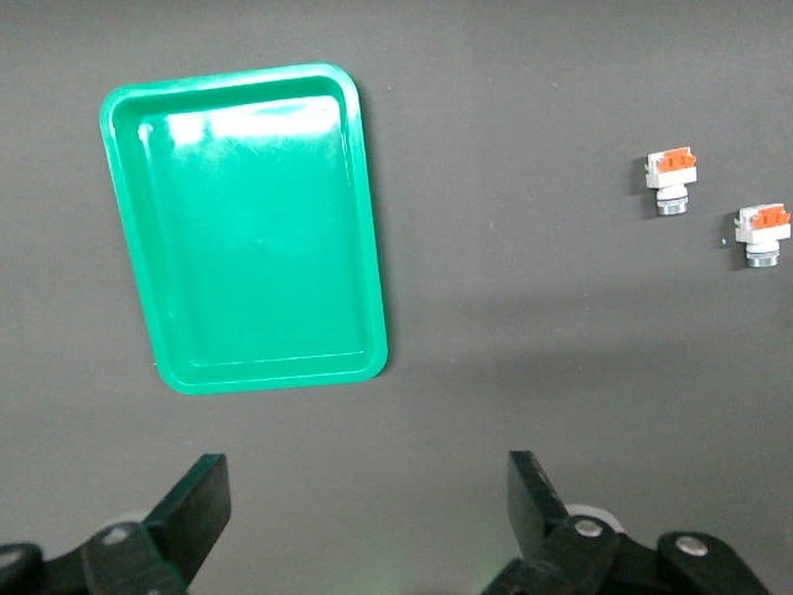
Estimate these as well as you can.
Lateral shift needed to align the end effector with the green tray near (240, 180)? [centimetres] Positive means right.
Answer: -16.2
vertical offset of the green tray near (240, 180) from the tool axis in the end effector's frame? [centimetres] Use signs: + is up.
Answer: 16.3
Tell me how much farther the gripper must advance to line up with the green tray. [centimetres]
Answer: 36.8
